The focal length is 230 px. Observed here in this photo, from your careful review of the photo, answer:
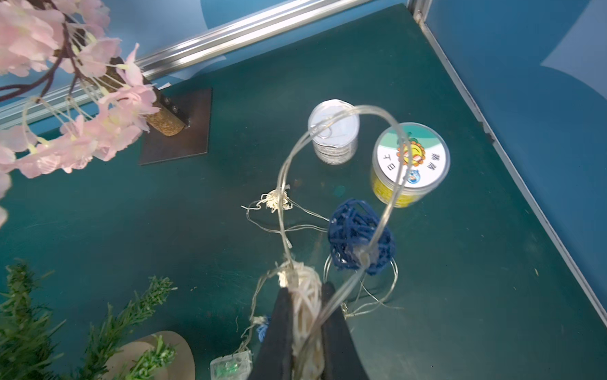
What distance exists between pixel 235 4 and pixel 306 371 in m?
0.498

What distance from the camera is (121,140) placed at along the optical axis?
20.8 cm

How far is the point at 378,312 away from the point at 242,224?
0.231m

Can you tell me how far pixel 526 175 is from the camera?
33.3 cm

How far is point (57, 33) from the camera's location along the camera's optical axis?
191 millimetres

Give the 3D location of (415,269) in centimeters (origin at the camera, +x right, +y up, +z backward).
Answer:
(15.3, -10.0, -32.6)

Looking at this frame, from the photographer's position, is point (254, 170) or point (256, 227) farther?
point (254, 170)

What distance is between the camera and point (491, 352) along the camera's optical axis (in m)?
0.292

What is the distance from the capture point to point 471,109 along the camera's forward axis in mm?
377

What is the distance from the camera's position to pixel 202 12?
15.26 inches

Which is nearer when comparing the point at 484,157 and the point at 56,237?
the point at 484,157

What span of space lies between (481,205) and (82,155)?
46.7 centimetres

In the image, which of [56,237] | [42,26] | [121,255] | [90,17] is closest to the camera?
[42,26]

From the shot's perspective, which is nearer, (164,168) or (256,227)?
(256,227)

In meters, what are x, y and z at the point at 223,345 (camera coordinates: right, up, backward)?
(-0.113, -0.201, -0.334)

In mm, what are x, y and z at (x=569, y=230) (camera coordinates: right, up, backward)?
(336, -48, -301)

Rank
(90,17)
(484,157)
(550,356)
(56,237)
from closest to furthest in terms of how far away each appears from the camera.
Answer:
(90,17), (550,356), (484,157), (56,237)

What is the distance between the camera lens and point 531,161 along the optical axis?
1.053 feet

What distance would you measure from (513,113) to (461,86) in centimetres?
9.7

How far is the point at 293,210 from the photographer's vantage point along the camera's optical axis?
37.3cm

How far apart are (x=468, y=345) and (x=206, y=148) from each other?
47.6 cm

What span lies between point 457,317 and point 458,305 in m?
0.014

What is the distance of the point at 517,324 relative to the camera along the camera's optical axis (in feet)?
0.968
